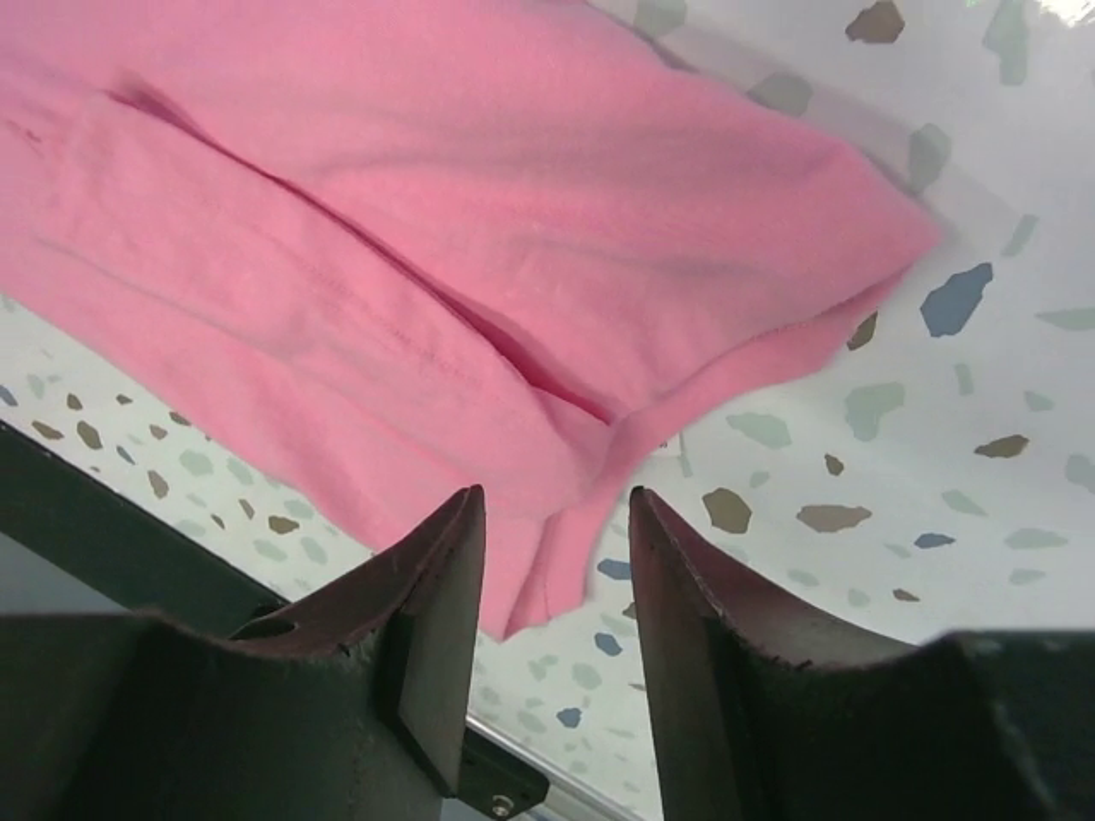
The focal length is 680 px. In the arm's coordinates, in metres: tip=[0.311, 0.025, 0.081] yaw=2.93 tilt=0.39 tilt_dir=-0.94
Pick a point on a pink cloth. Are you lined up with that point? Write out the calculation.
Pink cloth: pixel (423, 248)
Spot straight below the gripper: (628, 341)
Error right in the image: about -0.065 m
Error up in the image: about 0.024 m
Image right, in the arm's axes = (cos(yaw), sin(yaw)) = (cos(2.93), sin(2.93)) = (-0.978, 0.210)
Image up, in the arm's axes = (-sin(yaw), cos(yaw)) = (-0.210, -0.978)
Move = error right * image right + error up * image up = -0.065 * (-0.978, 0.210) + 0.024 * (-0.210, -0.978) = (0.059, -0.037) m
Goal = tip + move = (0.311, 0.025) + (0.059, -0.037) = (0.370, -0.012) m
Distance to move = sqrt(0.059^2 + (-0.037)^2) = 0.070 m
Lined up (within 0.02 m)? 0.070 >= 0.02, so no
